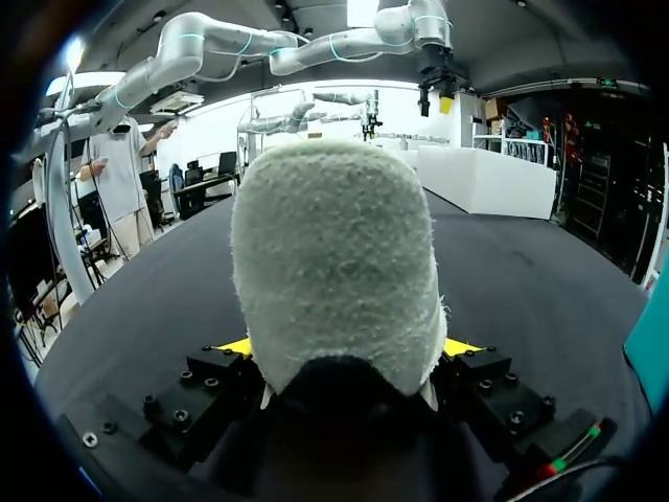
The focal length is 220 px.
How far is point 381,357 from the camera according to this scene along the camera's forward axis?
0.061m

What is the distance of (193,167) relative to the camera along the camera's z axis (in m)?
3.470

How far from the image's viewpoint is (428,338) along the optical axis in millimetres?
66

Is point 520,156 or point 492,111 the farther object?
point 492,111

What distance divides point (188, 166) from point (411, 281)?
5129 mm

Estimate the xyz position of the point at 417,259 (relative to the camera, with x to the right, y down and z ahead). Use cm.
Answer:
(1.9, 0.1, 6.1)

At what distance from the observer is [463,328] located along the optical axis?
0.143 meters

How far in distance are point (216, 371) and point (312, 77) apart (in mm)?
5062

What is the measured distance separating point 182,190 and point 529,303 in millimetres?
2209

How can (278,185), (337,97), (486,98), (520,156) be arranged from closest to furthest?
1. (278,185)
2. (337,97)
3. (520,156)
4. (486,98)

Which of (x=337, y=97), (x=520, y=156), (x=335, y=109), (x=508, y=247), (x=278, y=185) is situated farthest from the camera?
(x=520, y=156)

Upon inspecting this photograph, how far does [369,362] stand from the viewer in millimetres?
60

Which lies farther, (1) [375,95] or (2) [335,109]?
(2) [335,109]

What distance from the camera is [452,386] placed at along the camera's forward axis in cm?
7.1

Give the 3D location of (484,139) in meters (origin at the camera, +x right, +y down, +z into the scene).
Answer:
(2.863, -2.508, 3.546)

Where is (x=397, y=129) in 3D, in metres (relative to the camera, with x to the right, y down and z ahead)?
(0.942, -2.538, 3.754)

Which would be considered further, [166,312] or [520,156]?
[520,156]

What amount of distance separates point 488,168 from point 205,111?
5812 millimetres

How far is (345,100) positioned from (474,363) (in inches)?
68.81

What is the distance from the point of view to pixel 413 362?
2.54 inches

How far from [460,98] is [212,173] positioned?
19.149 feet

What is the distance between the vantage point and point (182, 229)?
0.381 meters

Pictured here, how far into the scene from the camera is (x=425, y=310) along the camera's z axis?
0.065 m
